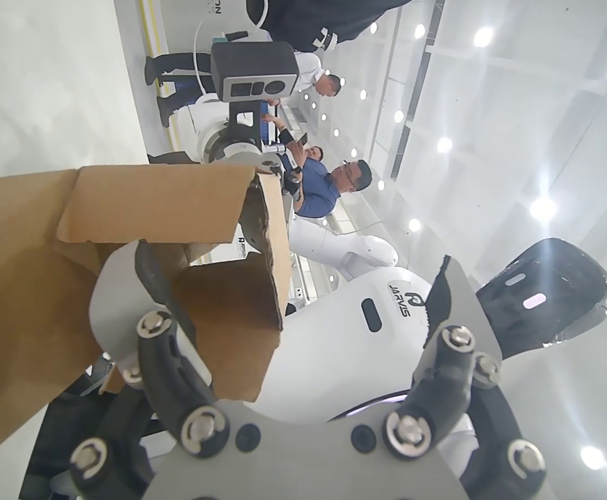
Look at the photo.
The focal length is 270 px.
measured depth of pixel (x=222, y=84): 0.7 ft
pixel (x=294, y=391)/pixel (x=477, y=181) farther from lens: pixel (x=477, y=181)
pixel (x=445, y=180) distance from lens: 14.7 ft
